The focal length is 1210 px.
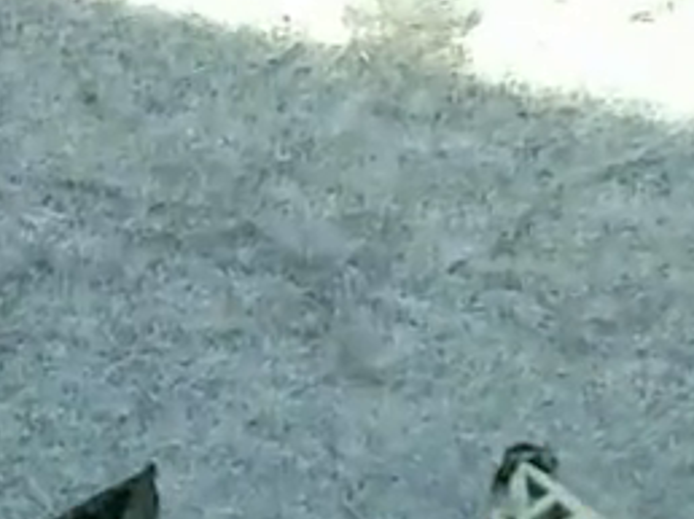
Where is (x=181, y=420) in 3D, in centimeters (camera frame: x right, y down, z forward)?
(-2.7, 2.7, 19.8)

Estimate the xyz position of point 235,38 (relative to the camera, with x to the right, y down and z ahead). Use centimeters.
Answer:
(-2.1, -4.0, 22.5)

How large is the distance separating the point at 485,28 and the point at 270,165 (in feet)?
0.154

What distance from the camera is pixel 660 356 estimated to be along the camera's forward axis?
20.6cm

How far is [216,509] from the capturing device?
0.633 feet

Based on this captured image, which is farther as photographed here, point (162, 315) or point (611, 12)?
point (611, 12)

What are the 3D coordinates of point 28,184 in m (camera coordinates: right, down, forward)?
(-0.057, -0.014, 0.213)

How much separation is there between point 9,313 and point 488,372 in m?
0.082

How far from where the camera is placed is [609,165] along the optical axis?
218 mm

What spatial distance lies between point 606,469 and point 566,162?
2.12 inches

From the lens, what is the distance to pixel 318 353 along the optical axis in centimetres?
20.3

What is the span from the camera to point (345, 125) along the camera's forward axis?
219 millimetres

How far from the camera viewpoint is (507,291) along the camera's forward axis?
0.685 feet

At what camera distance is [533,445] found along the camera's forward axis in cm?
19.9

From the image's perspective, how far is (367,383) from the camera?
0.202 metres

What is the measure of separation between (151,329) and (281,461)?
0.104ft

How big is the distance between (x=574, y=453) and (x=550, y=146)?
0.054m

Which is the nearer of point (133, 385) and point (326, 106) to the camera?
point (133, 385)

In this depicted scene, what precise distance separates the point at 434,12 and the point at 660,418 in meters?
0.083

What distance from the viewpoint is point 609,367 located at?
205 mm
